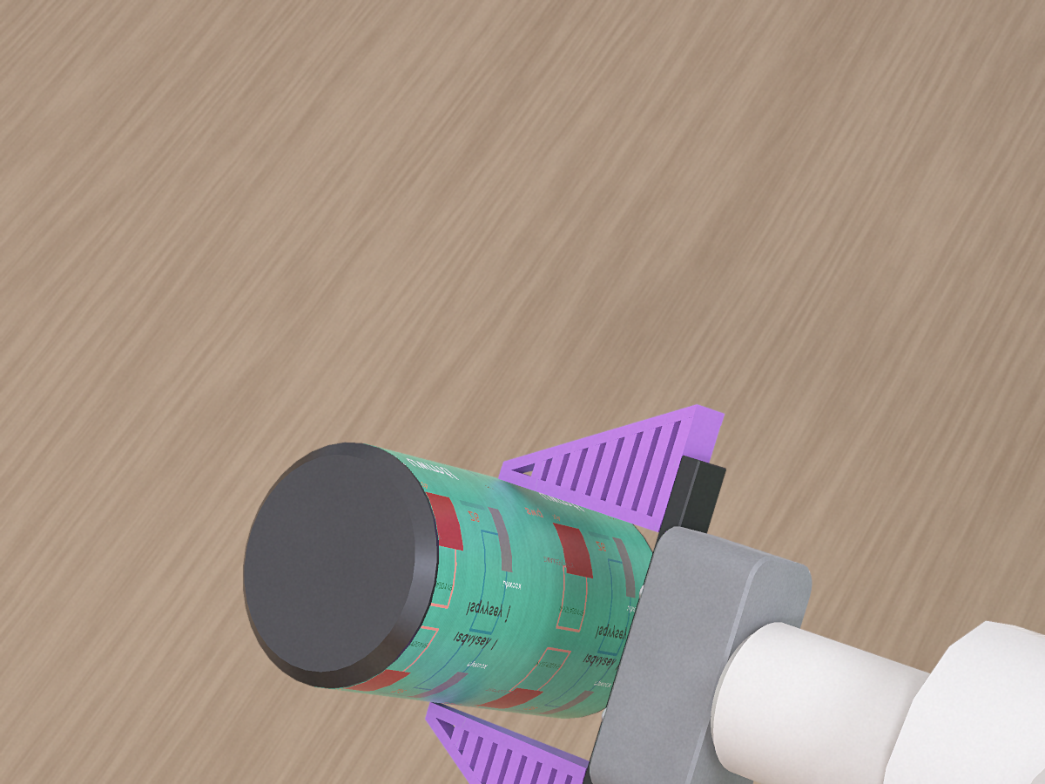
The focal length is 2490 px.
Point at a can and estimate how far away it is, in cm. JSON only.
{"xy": [440, 584], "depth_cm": 64.6}
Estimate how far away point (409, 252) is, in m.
2.30
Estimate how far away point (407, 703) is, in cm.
199.7
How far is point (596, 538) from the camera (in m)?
0.72
